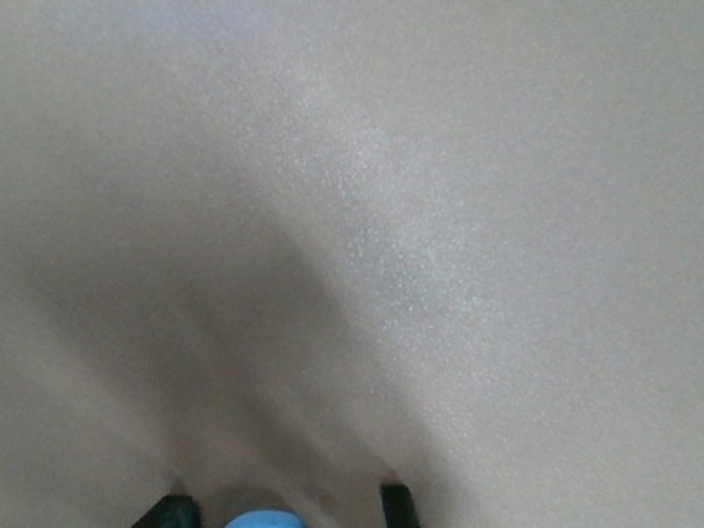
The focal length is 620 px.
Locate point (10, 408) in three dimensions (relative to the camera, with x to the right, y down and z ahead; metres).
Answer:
(-0.081, 0.034, 0.139)

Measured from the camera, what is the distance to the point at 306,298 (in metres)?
0.15

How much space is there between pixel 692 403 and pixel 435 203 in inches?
3.36

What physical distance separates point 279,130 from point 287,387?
61 millimetres

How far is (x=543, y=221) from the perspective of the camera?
0.504 feet

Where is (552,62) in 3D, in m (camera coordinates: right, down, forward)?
(0.048, -0.048, 0.152)

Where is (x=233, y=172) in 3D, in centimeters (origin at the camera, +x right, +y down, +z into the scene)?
(-2.8, -2.1, 14.4)

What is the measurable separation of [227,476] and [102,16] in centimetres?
11.1

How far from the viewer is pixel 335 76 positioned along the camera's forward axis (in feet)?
0.48

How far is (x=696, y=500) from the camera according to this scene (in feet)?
0.53

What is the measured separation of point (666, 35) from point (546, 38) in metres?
0.03

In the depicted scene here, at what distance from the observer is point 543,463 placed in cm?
15.6

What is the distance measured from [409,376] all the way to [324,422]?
2.4 cm

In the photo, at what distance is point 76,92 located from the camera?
0.454ft

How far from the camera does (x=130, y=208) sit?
141 millimetres

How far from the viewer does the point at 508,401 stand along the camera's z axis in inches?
6.08

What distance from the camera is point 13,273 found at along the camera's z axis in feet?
0.45

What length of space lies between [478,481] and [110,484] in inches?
3.59
